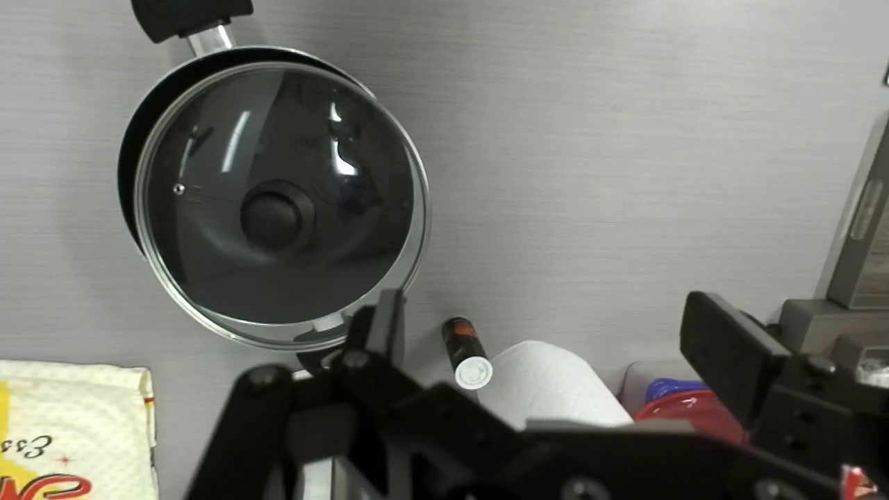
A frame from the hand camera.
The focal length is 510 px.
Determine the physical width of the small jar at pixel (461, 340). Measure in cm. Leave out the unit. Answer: 3.9
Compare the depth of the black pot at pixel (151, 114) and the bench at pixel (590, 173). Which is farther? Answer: bench
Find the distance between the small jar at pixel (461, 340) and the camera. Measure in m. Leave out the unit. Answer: 0.559
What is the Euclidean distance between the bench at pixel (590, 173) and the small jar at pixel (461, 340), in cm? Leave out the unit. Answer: 23.9
